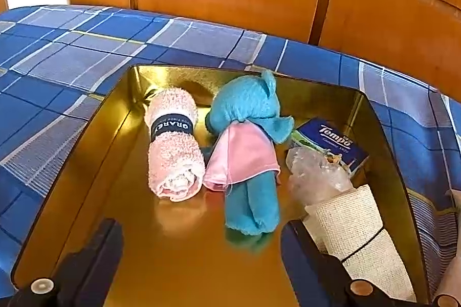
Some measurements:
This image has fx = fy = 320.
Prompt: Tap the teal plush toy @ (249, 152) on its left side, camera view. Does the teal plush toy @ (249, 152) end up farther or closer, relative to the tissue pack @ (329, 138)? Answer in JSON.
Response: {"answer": "closer"}

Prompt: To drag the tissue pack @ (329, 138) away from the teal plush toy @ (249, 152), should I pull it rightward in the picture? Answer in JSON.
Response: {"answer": "yes"}

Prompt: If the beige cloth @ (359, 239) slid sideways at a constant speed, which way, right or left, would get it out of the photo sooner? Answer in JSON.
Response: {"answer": "right"}

